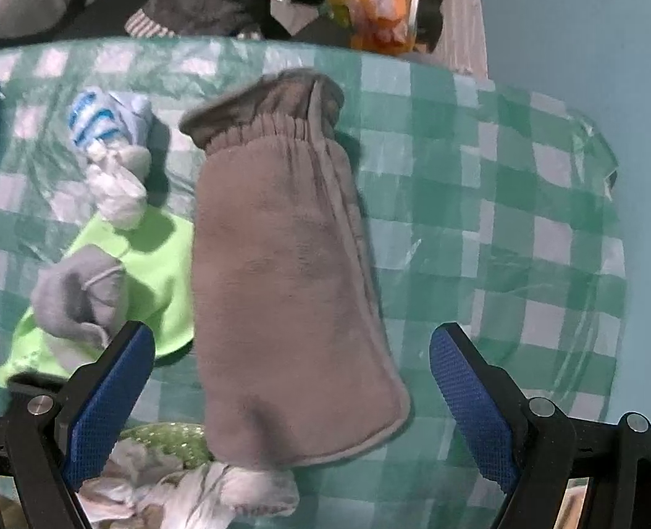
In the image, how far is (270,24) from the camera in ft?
1.550

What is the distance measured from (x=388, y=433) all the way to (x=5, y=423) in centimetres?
18.5

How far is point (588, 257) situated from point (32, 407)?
0.317m

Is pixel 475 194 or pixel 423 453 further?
pixel 475 194

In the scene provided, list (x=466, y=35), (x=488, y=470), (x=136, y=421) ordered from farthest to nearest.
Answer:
(x=466, y=35)
(x=136, y=421)
(x=488, y=470)

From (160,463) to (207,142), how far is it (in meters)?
0.182

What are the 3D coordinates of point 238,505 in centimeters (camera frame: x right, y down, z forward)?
(-4.3, 13.0, 17.1)

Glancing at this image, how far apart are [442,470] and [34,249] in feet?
1.031

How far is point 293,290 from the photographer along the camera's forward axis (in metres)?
0.173

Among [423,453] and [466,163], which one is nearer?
[423,453]

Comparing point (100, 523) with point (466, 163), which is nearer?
point (100, 523)

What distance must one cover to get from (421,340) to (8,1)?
1.202 m

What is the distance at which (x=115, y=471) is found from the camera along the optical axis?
161 millimetres

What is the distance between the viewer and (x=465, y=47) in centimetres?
68.4

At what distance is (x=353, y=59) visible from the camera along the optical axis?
9.63 inches

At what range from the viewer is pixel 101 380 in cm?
7.8

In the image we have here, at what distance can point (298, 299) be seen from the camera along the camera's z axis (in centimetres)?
17.4

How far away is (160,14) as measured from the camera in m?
0.463

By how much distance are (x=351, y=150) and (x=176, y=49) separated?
155 millimetres

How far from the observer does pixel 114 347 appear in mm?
91

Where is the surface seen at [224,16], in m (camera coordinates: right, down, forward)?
(-0.139, -0.350, 0.443)

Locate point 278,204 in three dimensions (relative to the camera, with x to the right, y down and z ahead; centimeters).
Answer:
(-2.1, -2.7, 17.1)

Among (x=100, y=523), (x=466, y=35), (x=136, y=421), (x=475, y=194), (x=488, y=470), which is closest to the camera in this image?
(x=488, y=470)
